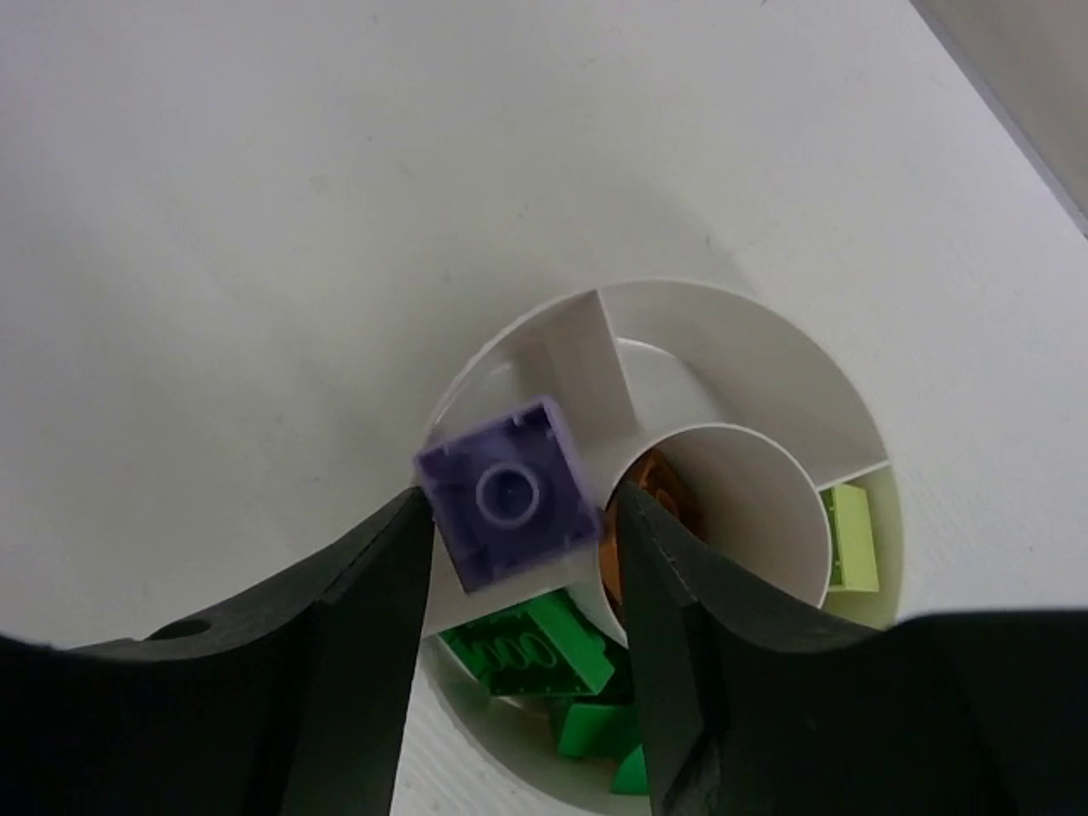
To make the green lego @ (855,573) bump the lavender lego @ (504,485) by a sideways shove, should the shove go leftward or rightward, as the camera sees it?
leftward
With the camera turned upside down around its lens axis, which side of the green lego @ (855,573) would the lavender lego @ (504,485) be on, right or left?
right
